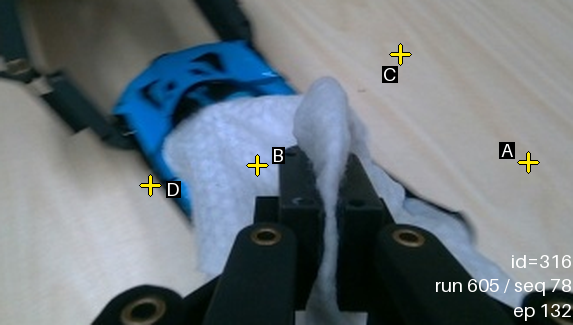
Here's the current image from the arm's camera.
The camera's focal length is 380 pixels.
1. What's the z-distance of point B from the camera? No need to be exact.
99 mm
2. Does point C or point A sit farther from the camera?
point C
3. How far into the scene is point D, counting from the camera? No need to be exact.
156 mm
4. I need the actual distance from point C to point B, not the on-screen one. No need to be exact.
128 mm
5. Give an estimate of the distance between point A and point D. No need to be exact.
162 mm
